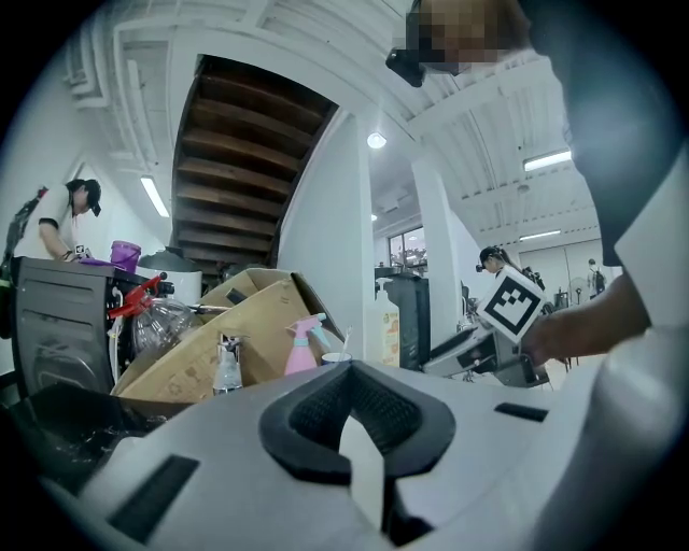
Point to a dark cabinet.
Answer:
(54, 334)

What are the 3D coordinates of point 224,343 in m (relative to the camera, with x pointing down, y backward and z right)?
(0.122, -0.238, -0.221)

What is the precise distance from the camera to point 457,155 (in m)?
1.60

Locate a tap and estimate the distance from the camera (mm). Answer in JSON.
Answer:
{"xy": [228, 366], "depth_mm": 231}

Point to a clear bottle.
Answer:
[162, 320]

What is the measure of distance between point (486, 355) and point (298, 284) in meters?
0.37

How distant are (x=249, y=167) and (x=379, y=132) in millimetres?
1343

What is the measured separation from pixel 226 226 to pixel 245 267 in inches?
32.24

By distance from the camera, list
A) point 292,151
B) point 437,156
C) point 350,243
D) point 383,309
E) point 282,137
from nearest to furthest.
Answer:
point 383,309, point 350,243, point 282,137, point 292,151, point 437,156

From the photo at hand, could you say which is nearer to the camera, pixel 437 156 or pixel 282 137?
pixel 282 137

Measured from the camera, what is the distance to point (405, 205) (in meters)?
5.83

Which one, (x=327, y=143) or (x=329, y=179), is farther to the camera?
(x=327, y=143)

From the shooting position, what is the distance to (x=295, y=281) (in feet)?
1.18

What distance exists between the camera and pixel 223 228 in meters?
1.65

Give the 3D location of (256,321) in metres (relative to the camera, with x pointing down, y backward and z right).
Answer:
(0.095, -0.310, -0.191)

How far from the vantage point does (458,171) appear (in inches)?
73.88

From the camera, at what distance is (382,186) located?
191.16 inches

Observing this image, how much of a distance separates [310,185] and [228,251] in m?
1.43

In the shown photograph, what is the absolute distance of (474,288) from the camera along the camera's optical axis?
14.550ft

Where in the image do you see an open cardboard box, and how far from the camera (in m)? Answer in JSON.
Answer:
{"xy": [230, 322], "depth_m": 0.282}

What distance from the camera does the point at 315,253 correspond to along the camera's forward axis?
134.8 cm

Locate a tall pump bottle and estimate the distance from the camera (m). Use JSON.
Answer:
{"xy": [382, 320], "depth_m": 0.462}

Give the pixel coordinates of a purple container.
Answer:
(125, 255)
